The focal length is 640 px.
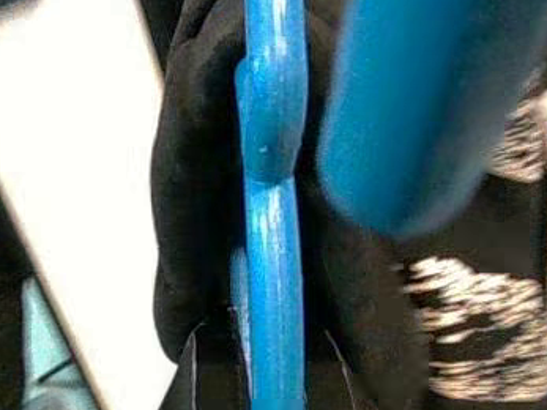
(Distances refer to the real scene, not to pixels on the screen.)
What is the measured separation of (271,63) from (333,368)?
39 millimetres

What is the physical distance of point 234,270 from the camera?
9.7 centimetres

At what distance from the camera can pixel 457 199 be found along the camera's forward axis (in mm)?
73

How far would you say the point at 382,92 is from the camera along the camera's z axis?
68mm

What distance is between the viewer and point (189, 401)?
2.93 inches

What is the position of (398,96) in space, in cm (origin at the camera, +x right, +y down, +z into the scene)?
(1.2, -1.1, 6.7)

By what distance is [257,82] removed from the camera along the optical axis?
7.3 cm

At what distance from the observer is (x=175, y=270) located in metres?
0.098

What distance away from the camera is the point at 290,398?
0.233 ft

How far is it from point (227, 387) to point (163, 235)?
0.029 m

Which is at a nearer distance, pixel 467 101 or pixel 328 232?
pixel 467 101

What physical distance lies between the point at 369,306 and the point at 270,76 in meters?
0.039

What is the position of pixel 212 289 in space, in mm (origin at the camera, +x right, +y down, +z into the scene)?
(-10, 13, 99)

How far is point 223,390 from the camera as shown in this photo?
0.077m

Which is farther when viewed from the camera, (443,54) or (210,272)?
(210,272)

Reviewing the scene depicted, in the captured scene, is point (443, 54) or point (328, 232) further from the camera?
point (328, 232)

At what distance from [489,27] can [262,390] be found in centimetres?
4.3

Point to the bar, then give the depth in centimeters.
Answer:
(271, 234), 7.4 centimeters
